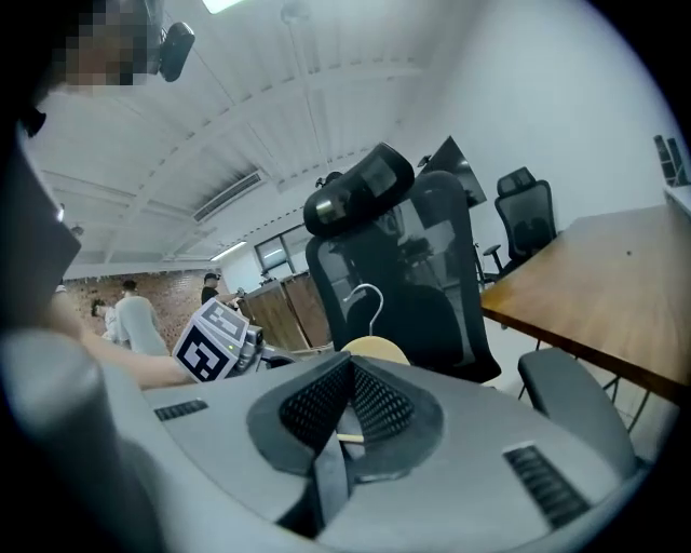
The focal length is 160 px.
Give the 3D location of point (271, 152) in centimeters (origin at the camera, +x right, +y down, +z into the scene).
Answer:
(-108.5, -175.6, 184.9)

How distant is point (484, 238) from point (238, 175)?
3.482 metres

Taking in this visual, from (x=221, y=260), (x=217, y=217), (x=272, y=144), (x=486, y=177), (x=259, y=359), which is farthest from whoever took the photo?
(x=221, y=260)

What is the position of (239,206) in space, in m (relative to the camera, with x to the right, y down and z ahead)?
(-1.828, -1.172, 2.306)

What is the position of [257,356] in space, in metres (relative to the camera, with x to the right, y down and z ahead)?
(-0.113, 0.100, 0.175)

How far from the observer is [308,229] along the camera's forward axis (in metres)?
0.480

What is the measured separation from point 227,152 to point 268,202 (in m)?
1.397

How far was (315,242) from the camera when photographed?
1.681 feet

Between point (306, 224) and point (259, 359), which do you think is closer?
point (259, 359)

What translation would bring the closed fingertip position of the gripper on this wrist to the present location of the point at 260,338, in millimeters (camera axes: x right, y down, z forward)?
(-110, 30, 89)

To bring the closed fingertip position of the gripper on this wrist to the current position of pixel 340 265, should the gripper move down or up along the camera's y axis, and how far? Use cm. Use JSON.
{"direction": "up", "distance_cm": 8.6}

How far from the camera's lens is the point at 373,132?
7.030 ft

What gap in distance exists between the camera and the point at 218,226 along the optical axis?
8.806 ft

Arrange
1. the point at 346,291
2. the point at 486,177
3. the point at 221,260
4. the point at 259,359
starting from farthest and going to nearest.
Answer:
1. the point at 221,260
2. the point at 486,177
3. the point at 346,291
4. the point at 259,359

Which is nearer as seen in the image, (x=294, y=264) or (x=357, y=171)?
(x=357, y=171)

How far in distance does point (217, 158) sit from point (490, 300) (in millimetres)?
2761

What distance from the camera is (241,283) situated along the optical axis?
4.266m

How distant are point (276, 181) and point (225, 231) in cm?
173.3

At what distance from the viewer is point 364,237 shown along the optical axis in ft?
1.409

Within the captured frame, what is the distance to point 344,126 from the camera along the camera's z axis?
186.4 centimetres

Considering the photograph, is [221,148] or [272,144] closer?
[221,148]

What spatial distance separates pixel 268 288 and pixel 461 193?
1.861m

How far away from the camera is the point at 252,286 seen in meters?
4.270

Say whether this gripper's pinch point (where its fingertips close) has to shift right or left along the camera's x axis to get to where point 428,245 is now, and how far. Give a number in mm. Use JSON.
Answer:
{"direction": "right", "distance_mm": 190}

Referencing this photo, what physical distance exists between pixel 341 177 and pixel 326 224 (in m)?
0.151

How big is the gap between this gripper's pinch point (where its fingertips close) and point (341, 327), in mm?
380

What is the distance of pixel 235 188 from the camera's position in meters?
1.881
